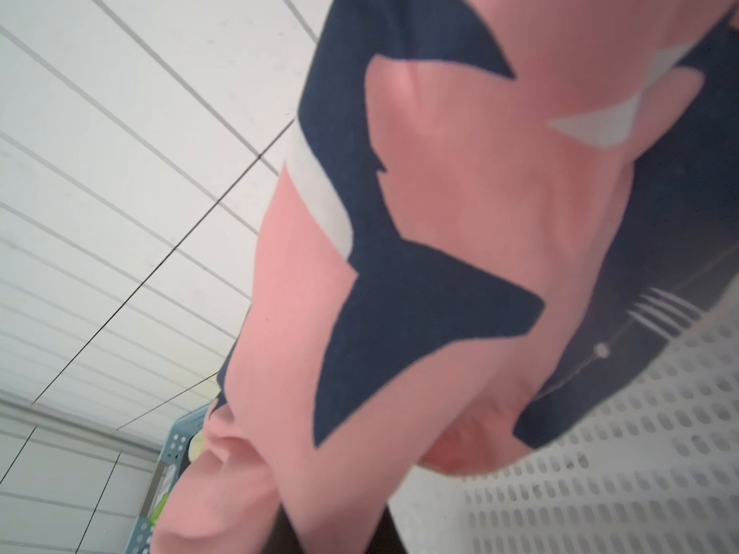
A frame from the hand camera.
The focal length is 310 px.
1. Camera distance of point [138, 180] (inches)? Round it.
I'd say 9 in.
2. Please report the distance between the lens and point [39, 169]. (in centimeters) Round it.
The depth is 23 cm.
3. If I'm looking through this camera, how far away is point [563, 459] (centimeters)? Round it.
Somewhere near 27 cm.
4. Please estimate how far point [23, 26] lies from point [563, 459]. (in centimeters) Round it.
Close to 47 cm.
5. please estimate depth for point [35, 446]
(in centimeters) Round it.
Estimated at 53 cm.
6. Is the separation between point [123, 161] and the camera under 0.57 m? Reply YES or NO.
YES
